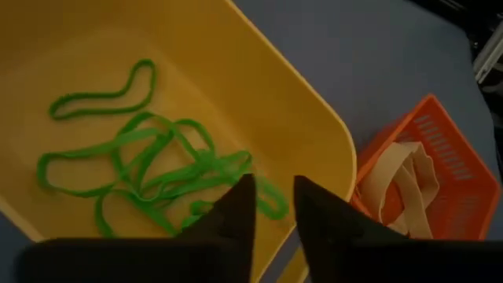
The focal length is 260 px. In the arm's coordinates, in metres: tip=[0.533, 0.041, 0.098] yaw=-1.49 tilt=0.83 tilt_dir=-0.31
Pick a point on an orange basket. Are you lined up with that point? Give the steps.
Orange basket: at (440, 157)
Spot straight below the gripper: (223, 212)
Error right in the image ≈ 0.215 m
Error up in the image ≈ 0.060 m
Image right, in the arm's axes = (cos(yaw), sin(yaw)) = (cos(-1.49), sin(-1.49)) = (0.081, -0.997)
Image up, in the arm's axes = (-sin(yaw), cos(yaw)) = (0.997, 0.081)
Move = error right × image right + error up × image up = 0.215 × (0.081, -0.997) + 0.060 × (0.997, 0.081) = (0.077, -0.209) m
New position = tip + move = (0.533, 0.041) + (0.077, -0.209) = (0.610, -0.168) m
Distance to move = √(0.077² + (-0.209)²) = 0.223 m
Lined up (within 0.02 m)? 0.223 ≥ 0.02, so no
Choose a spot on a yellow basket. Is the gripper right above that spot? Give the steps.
Yellow basket: at (259, 93)
Spot straight below the gripper: (223, 212)
Error right in the image ≈ 0.008 m
Error up in the image ≈ 0.071 m
Image right, in the arm's axes = (cos(yaw), sin(yaw)) = (cos(-1.49), sin(-1.49)) = (0.081, -0.997)
Image up, in the arm's axes = (-sin(yaw), cos(yaw)) = (0.997, 0.081)
Move = error right × image right + error up × image up = 0.008 × (0.081, -0.997) + 0.071 × (0.997, 0.081) = (0.071, -0.002) m
New position = tip + move = (0.533, 0.041) + (0.071, -0.002) = (0.604, 0.039) m
Distance to move = √(0.071² + (-0.002)²) = 0.071 m
Lined up (within 0.02 m)? 0.071 ≥ 0.02, so no
